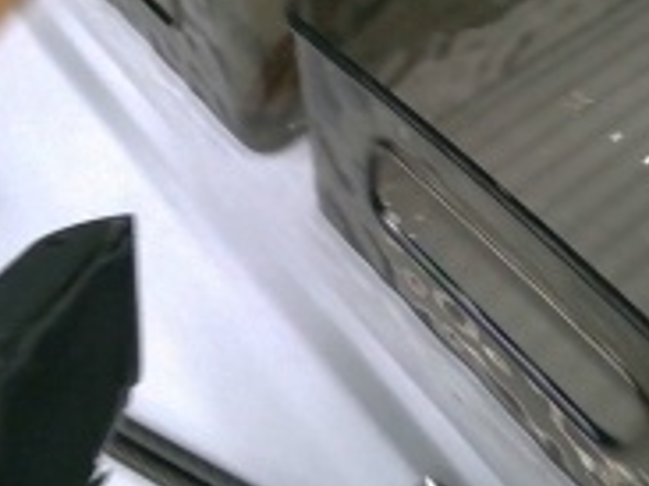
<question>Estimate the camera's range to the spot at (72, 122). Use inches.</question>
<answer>Depth: 10.6 in.</answer>
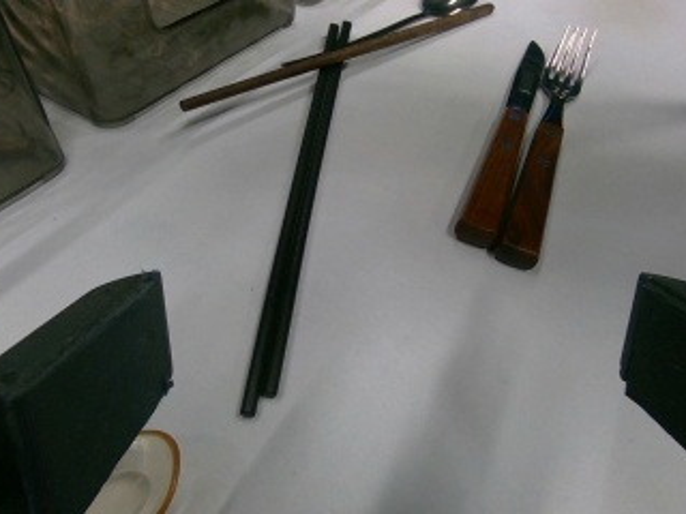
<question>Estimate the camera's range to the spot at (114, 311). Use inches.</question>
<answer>Depth: 2.8 in.</answer>
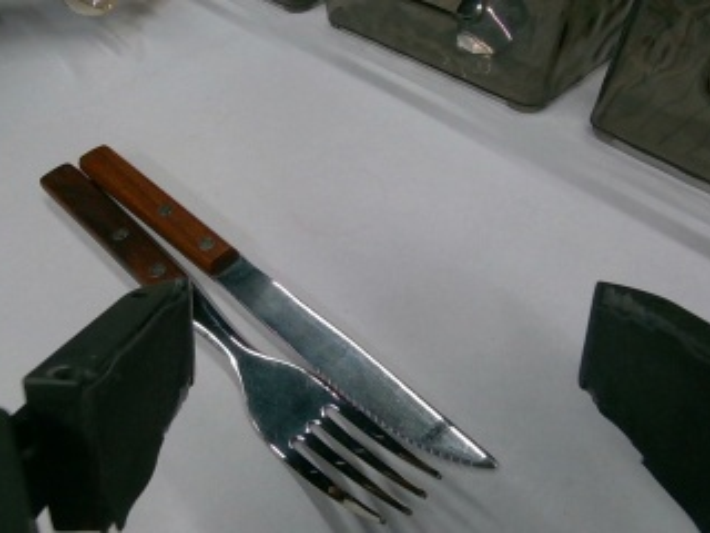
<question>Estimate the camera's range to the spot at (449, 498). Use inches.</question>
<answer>Depth: 4.8 in.</answer>
